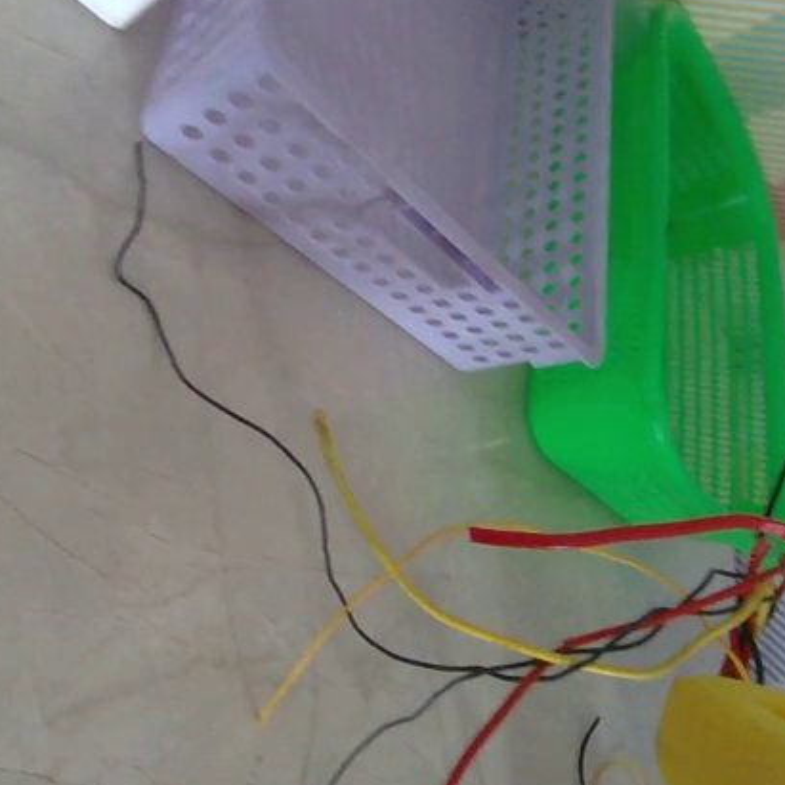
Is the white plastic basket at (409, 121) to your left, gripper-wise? no
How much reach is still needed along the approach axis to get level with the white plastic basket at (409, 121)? I'd say 16.1 inches.
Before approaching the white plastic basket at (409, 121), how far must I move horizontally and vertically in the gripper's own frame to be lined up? You'd move 3.0 inches to the right and 1.8 inches up.
